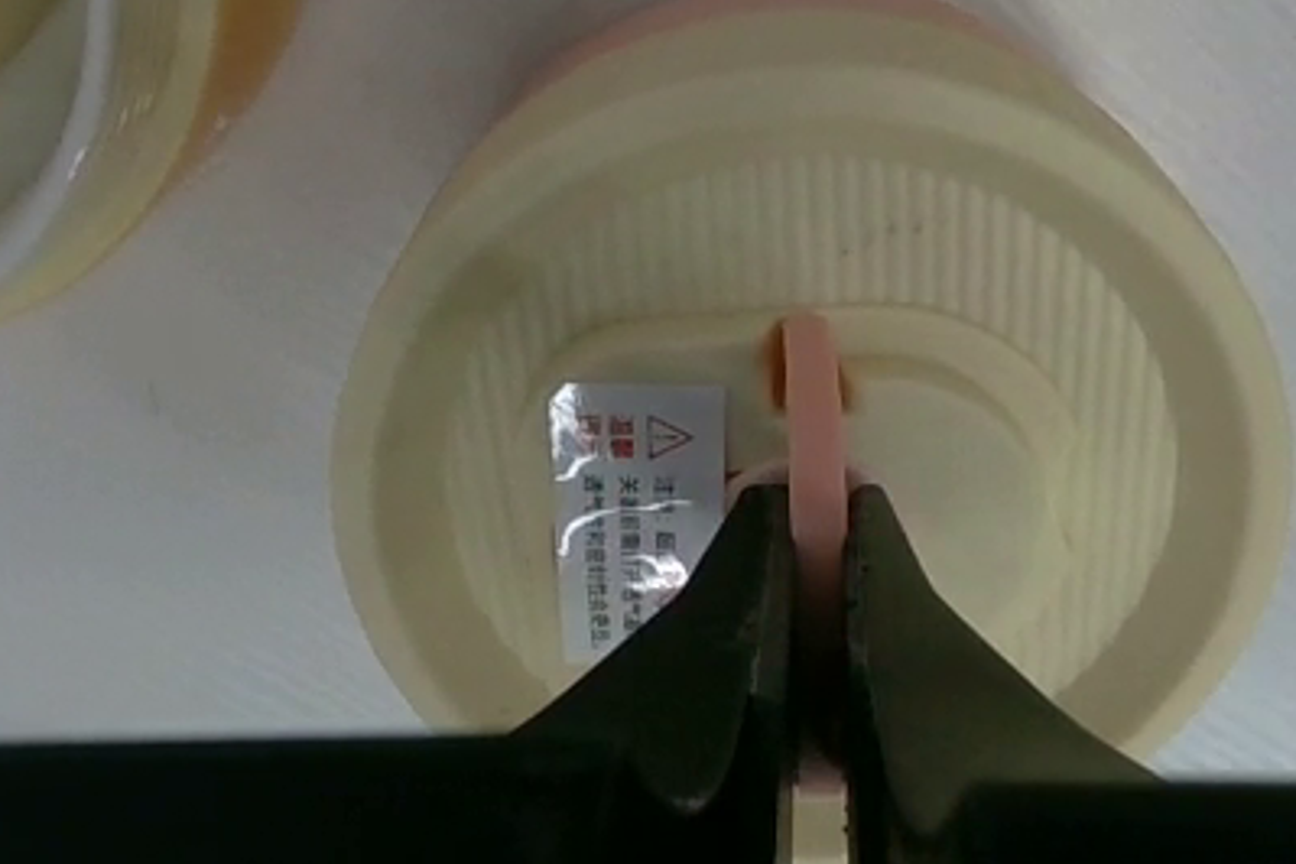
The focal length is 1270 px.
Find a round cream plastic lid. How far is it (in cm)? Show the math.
Position in the image: (758, 157)
Edge pixels: (361, 346), (1277, 377)
Apparent span = √((1277 - 361)² + (377 - 346)²) = 917 px
True span ≈ 10.6 cm
Depth = focal length · true span / apparent span = 1270 · 10.6 / 917 = 14.7 cm
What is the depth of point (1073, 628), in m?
0.164
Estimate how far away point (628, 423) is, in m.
0.147
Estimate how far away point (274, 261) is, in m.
0.202
